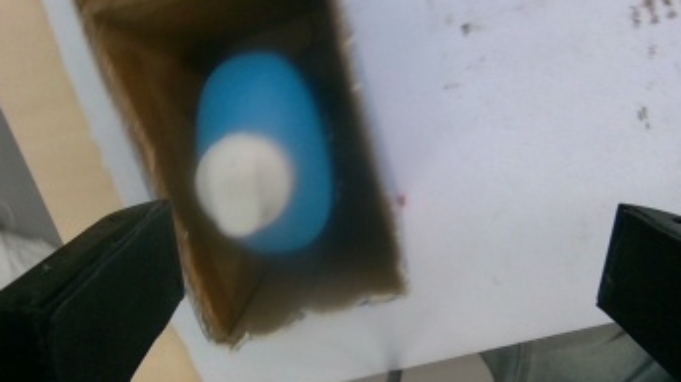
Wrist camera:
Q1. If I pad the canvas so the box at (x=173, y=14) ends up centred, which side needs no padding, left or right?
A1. right

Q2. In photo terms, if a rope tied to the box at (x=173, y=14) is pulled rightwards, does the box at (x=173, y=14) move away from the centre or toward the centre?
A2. toward the centre

